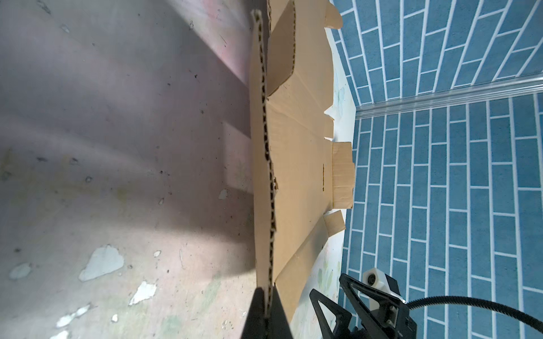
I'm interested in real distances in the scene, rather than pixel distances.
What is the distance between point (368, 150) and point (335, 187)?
36.9cm

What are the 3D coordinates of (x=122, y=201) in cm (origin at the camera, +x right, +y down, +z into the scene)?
(-9.2, 1.0, 12.3)

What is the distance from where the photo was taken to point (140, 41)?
0.128 m

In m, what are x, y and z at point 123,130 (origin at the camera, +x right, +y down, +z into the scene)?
(-0.090, -0.033, 0.122)

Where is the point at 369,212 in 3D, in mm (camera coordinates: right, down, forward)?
(365, 89, 656)

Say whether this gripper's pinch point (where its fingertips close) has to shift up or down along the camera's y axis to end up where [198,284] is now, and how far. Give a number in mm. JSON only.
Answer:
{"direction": "down", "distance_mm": 32}

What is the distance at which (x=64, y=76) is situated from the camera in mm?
101

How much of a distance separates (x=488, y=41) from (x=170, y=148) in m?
0.706

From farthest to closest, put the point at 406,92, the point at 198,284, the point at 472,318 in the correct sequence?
the point at 406,92 → the point at 472,318 → the point at 198,284

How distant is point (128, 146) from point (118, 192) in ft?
0.094

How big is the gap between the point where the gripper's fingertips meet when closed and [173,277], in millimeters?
95

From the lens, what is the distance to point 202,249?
0.173 metres

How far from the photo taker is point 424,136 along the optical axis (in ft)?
2.020

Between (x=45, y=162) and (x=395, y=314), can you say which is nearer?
(x=45, y=162)

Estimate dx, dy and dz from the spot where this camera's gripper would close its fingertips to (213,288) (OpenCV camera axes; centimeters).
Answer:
(-4.8, 4.4, 9.3)

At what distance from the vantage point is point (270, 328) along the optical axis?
0.067 meters

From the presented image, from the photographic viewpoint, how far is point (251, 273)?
23.3 cm

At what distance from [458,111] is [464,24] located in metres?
0.264

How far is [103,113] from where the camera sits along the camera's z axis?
4.49 inches

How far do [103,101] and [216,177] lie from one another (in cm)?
9.5

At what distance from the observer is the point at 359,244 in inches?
25.68

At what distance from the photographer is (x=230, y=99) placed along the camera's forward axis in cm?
19.4

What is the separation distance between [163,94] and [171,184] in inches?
2.48

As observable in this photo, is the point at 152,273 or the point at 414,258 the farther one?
the point at 414,258

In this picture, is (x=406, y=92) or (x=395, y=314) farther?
(x=406, y=92)

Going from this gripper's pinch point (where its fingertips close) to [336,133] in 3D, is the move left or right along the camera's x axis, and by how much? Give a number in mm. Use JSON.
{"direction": "right", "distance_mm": 195}

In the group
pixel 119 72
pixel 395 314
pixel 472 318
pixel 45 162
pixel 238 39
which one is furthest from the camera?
pixel 472 318
